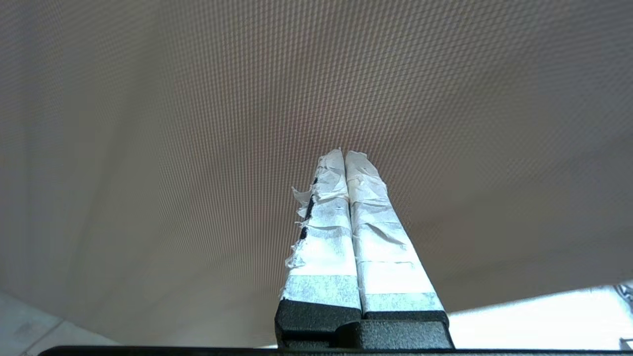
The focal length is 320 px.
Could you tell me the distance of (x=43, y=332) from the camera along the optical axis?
592 mm

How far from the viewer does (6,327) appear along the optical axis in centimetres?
56.6
